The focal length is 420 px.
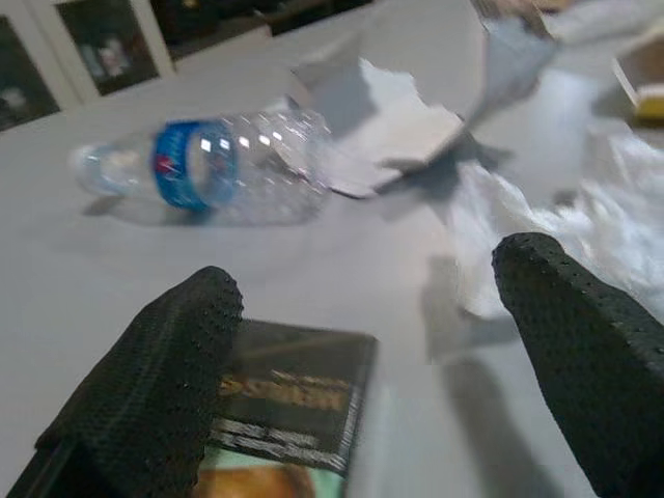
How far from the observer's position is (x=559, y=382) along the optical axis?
74mm

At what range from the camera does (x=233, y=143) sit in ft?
0.68

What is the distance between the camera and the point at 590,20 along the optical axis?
1.227ft

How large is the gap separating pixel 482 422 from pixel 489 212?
6.3 cm

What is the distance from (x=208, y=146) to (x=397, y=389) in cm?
14.6

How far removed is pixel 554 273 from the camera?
7.5cm

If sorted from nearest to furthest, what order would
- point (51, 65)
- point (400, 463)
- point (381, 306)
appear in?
point (400, 463), point (381, 306), point (51, 65)

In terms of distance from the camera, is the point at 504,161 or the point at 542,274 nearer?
the point at 542,274

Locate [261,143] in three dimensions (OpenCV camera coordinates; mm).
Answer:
(-36, -52, 207)

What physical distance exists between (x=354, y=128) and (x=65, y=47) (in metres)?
1.21

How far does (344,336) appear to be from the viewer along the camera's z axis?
0.12m

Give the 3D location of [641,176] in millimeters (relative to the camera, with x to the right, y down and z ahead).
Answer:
(106, -25, 145)

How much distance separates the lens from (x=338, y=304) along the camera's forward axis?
0.16 meters

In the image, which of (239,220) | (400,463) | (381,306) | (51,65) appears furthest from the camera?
(51,65)

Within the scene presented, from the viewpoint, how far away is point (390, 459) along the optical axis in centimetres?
11.2

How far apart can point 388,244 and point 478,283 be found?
0.208ft

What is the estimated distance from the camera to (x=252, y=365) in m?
0.12

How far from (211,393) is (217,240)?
0.453 feet

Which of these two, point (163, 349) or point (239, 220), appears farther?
point (239, 220)

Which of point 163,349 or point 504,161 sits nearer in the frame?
point 163,349

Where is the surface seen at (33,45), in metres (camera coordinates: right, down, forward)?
(-0.754, -0.511, 1.054)

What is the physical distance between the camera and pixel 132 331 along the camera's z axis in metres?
0.07

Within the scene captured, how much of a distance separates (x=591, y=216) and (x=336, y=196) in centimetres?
12.3
